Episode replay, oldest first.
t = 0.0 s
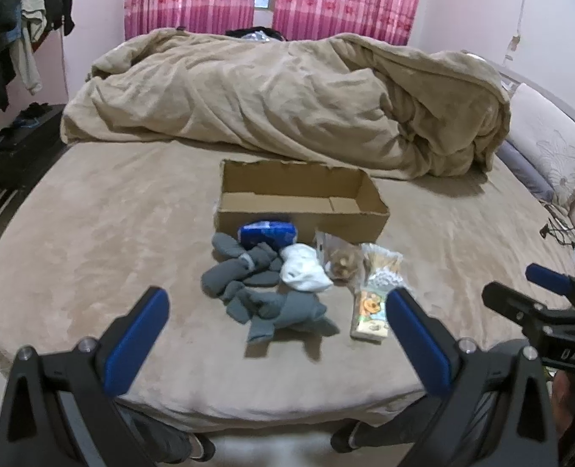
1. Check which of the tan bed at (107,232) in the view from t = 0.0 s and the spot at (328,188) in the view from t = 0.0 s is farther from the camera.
Looks like the spot at (328,188) in the view from t = 0.0 s.
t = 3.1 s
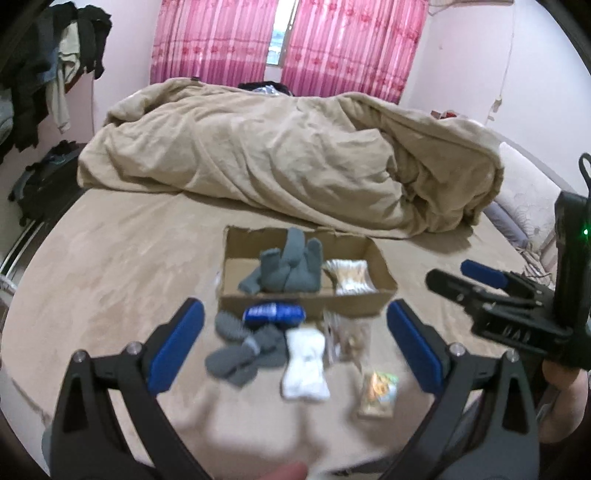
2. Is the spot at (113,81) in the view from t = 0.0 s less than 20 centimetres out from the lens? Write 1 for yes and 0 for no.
0
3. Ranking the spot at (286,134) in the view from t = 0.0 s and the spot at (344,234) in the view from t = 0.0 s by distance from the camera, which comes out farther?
I'd go with the spot at (286,134) in the view from t = 0.0 s.
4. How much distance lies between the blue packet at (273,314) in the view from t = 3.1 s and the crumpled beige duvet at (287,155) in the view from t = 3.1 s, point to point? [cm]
Straight line: 32.3 centimetres.
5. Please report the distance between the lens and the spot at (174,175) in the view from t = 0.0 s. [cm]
The depth is 45.4 centimetres.
